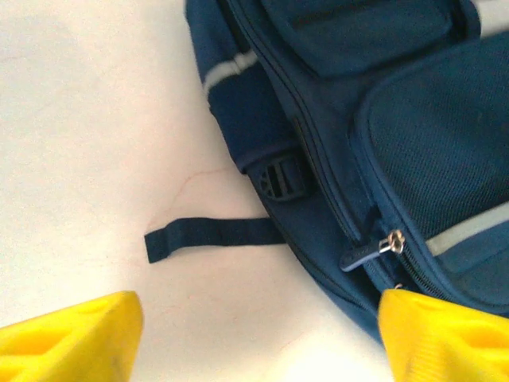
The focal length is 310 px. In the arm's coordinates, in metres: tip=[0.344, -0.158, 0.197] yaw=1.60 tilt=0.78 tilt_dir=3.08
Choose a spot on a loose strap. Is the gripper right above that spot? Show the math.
Loose strap: pixel (211, 235)
Where the gripper would land: (241, 294)
Error right in the image ≈ -0.027 m
Error up in the image ≈ 0.048 m
Image right, in the arm's axes = (cos(yaw), sin(yaw)) = (cos(1.60), sin(1.60)) = (-0.029, 1.000)
Image up, in the arm's axes = (-sin(yaw), cos(yaw)) = (-1.000, -0.029)
Move = error right * image right + error up * image up = -0.027 * (-0.029, 1.000) + 0.048 * (-1.000, -0.029) = (-0.047, -0.028) m
Target = tip + move = (0.344, -0.158) + (-0.047, -0.028) = (0.297, -0.186) m
Length of the move = sqrt((-0.047)^2 + (-0.028)^2) = 0.055 m
Lined up (within 0.02 m)? 0.055 >= 0.02, so no
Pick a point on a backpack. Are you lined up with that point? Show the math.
Backpack: pixel (398, 119)
Where the gripper would land: (241, 294)
Error right in the image ≈ 0.091 m
Error up in the image ≈ 0.102 m
Image right, in the arm's axes = (cos(yaw), sin(yaw)) = (cos(1.60), sin(1.60)) = (-0.029, 1.000)
Image up, in the arm's axes = (-sin(yaw), cos(yaw)) = (-1.000, -0.029)
Move = error right * image right + error up * image up = 0.091 * (-0.029, 1.000) + 0.102 * (-1.000, -0.029) = (-0.105, 0.088) m
Target = tip + move = (0.344, -0.158) + (-0.105, 0.088) = (0.239, -0.070) m
Length of the move = sqrt((-0.105)^2 + 0.088^2) = 0.137 m
Lined up (within 0.02 m)? 0.137 >= 0.02, so no
